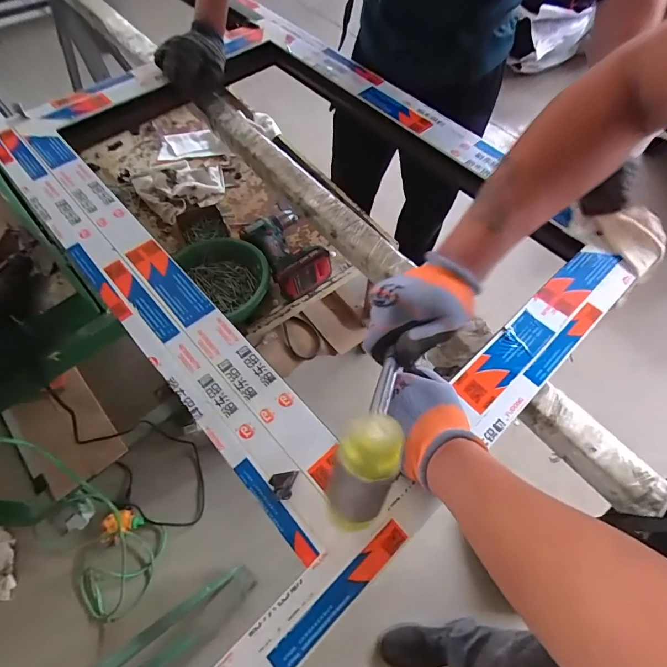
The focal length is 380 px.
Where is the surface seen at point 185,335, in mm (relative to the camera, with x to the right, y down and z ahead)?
(-179, 3, 457)

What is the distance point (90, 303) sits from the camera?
656 mm

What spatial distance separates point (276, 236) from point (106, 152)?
63.0 cm

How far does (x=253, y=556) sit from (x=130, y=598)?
36.0 centimetres

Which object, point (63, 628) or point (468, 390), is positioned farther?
point (63, 628)

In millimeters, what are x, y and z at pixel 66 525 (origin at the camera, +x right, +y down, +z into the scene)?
(-724, 520, 1025)

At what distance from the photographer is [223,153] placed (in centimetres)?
106.7

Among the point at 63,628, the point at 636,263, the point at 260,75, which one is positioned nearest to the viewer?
the point at 636,263

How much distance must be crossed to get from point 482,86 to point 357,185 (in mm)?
592

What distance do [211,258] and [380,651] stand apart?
3.582 ft

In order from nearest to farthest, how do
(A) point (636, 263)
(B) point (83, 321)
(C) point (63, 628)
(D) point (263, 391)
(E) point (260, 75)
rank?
(D) point (263, 391) → (A) point (636, 263) → (B) point (83, 321) → (E) point (260, 75) → (C) point (63, 628)

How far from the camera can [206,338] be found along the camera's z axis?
0.455m

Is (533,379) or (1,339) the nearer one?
(533,379)

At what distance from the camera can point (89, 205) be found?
0.559 m

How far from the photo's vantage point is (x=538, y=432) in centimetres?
51.1

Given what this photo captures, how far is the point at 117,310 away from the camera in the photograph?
478mm

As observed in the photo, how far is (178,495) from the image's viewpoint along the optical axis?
4.117ft

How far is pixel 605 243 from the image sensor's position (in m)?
0.566

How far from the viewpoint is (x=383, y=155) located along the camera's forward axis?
126.6 centimetres

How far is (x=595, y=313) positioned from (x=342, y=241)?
14.84 inches

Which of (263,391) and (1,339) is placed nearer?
(263,391)

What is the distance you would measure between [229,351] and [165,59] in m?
0.589

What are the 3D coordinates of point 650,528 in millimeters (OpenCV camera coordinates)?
(345, 212, 411)
